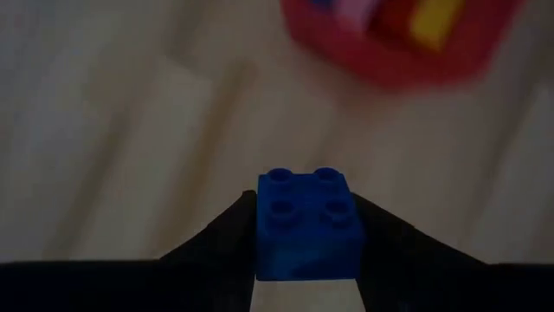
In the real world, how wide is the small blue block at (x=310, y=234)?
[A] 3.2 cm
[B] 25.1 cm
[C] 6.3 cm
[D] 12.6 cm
A
